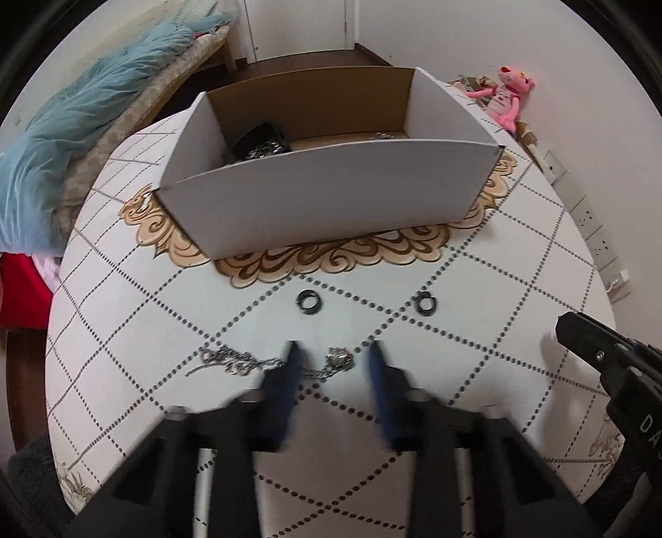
(1) Is the distance from the camera to point (512, 188) smaller than the distance from the camera to point (157, 315)?
Solution: No.
(2) Quick one: depth of point (265, 480)?
Solution: The depth is 101 millimetres.
(3) what's the gap in depth from point (270, 208) to point (220, 247)
Solution: Point (220, 247) is farther by 21 millimetres.
(4) What is the Euclidean distance between point (218, 185) and point (265, 480)?
Solution: I get 149 millimetres.
(5) Does point (194, 363) or point (218, 185) sit farther from the camera?
Solution: That's point (194, 363).
(6) Distance between point (157, 315) and point (512, 188) please
Solution: About 309 millimetres.
